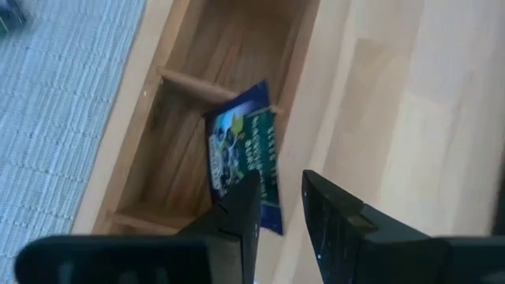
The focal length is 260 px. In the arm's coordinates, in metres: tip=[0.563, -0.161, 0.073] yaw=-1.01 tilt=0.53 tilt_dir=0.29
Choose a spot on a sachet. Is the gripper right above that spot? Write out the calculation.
Sachet: at (245, 161)
Going straight down, the gripper lands at: (276, 185)
Offset right in the image ≈ -0.012 m
Offset up in the image ≈ 0.011 m
Image right, in the arm's axes = (cos(yaw), sin(yaw)) = (cos(-1.01), sin(-1.01)) = (0.532, -0.847)
Image up, in the arm's axes = (-sin(yaw), cos(yaw)) = (0.847, 0.532)
Move = offset right · image right + offset up · image up = -0.012 · (0.532, -0.847) + 0.011 · (0.847, 0.532) = (0.003, 0.016) m
New position = tip + move = (0.563, -0.161) + (0.003, 0.016) = (0.566, -0.145) m
Distance to move = √(0.003² + 0.016²) = 0.016 m
Lined up (within 0.02 m)? 0.016 < 0.02, so yes
